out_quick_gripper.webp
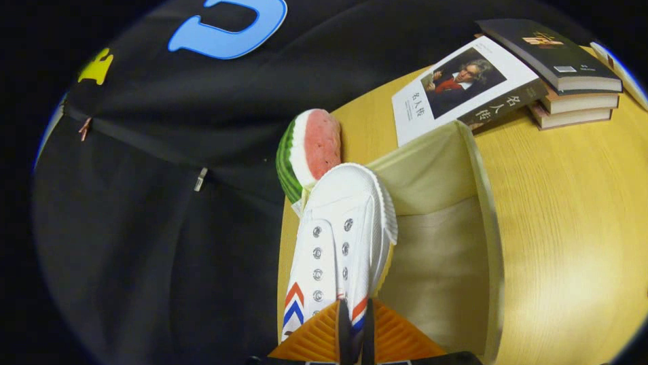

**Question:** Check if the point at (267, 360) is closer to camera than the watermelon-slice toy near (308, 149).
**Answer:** yes

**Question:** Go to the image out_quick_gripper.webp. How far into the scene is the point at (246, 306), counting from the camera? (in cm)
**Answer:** about 78.0 cm

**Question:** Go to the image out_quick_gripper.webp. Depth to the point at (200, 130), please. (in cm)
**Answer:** about 76.0 cm

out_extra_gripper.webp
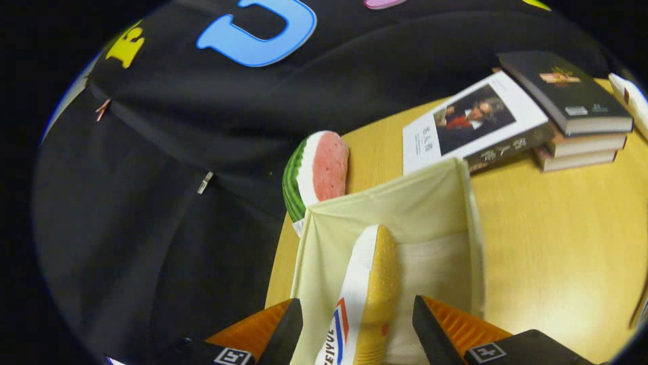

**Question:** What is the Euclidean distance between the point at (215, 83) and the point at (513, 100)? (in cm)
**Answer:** about 79.8 cm

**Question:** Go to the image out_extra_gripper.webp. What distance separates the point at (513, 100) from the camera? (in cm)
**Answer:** about 21.9 cm

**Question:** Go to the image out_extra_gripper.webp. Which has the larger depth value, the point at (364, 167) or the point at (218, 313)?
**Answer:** the point at (218, 313)

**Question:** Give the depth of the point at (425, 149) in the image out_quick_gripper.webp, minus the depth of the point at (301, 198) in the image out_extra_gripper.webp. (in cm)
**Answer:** -26.1 cm

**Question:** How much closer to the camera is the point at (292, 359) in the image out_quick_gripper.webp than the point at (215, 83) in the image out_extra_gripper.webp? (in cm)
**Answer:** 55.8 cm

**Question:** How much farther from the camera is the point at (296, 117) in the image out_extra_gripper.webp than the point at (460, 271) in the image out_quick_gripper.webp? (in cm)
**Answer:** 47.5 cm

